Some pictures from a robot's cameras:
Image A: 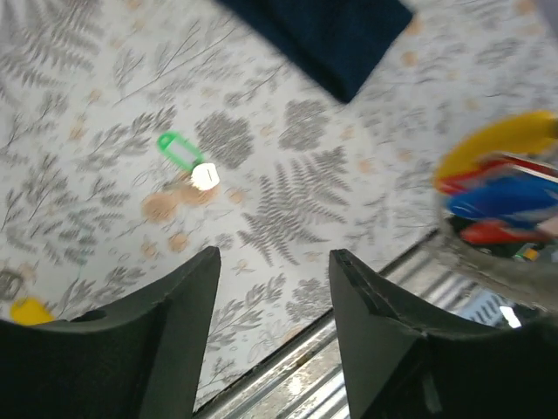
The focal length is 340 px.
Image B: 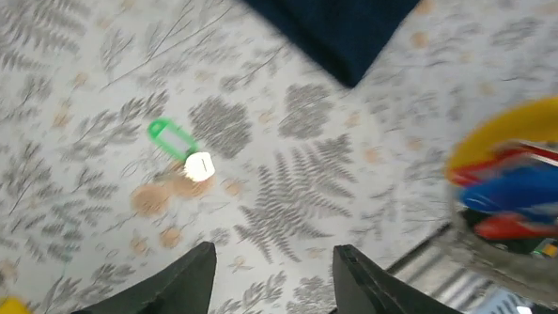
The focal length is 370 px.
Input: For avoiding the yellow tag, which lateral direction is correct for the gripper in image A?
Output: right
